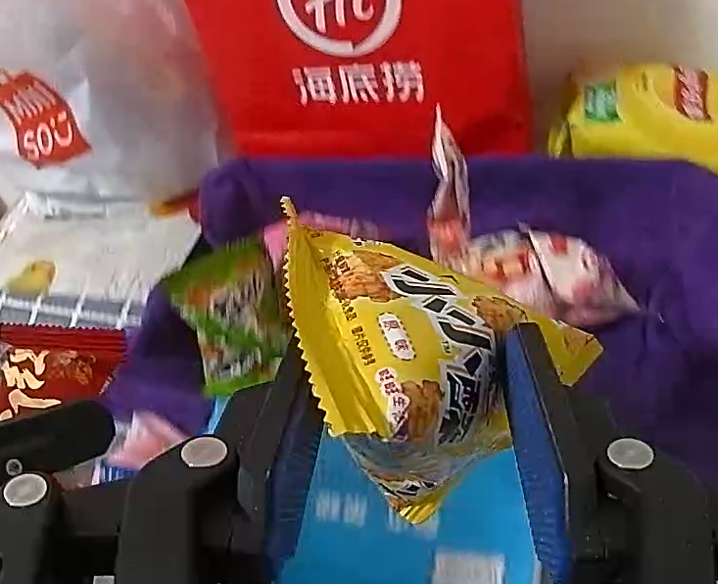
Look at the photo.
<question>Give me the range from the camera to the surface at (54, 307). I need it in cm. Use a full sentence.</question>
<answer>The surface at (54, 307) appears at a camera distance of 42.0 cm.</answer>
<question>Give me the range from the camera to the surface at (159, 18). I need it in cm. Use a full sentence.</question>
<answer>The surface at (159, 18) appears at a camera distance of 43.2 cm.</answer>
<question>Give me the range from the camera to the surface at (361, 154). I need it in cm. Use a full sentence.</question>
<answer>The surface at (361, 154) appears at a camera distance of 43.8 cm.</answer>
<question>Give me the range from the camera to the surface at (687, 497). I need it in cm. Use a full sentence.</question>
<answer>The surface at (687, 497) appears at a camera distance of 6.5 cm.</answer>
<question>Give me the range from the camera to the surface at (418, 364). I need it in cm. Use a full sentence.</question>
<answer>The surface at (418, 364) appears at a camera distance of 10.3 cm.</answer>
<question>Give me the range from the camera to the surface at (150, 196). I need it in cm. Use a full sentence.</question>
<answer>The surface at (150, 196) appears at a camera distance of 49.2 cm.</answer>
